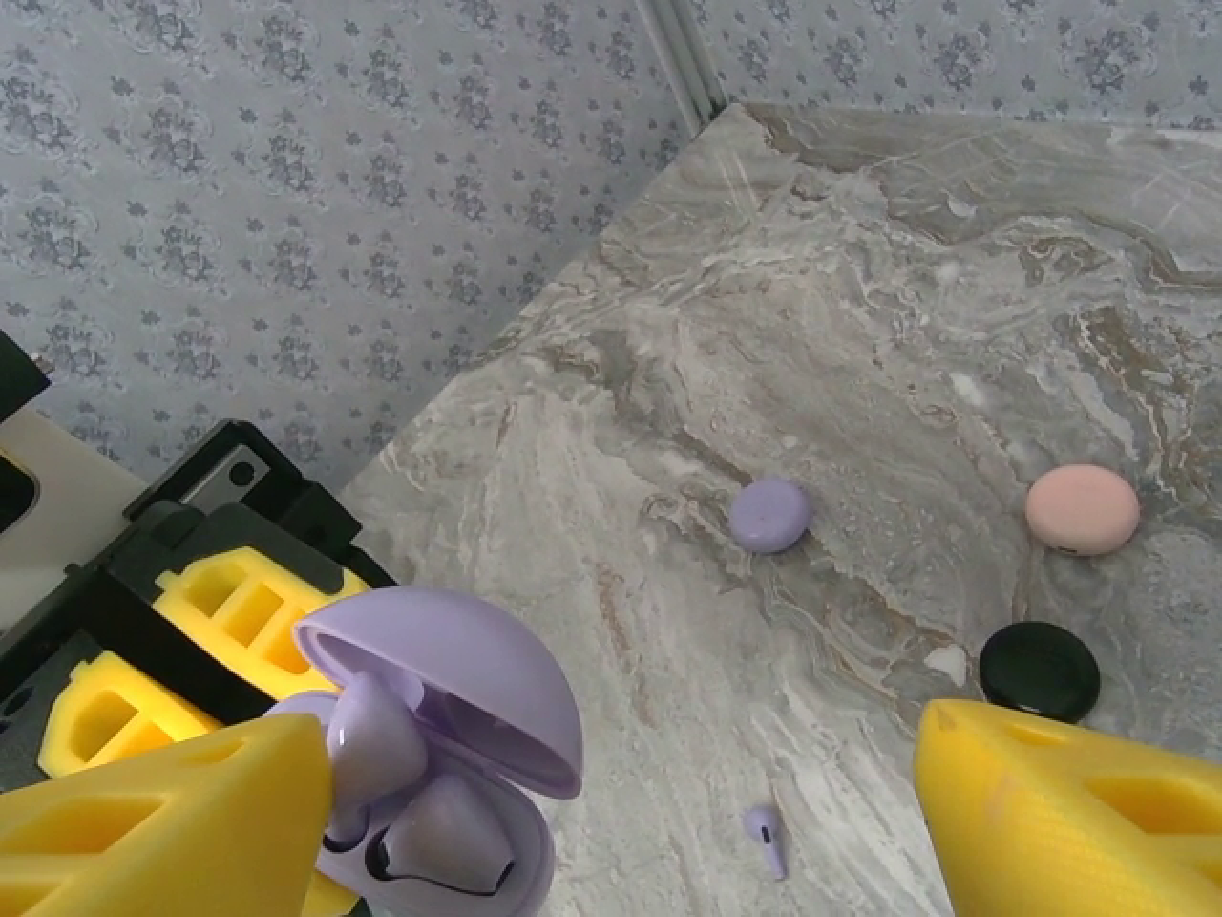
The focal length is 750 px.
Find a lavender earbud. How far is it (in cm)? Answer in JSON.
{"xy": [375, 744], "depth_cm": 9.6}
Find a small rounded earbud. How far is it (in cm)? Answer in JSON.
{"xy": [760, 822], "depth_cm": 35.8}
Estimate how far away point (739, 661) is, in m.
0.425
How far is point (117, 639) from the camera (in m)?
0.151
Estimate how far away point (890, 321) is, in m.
0.525
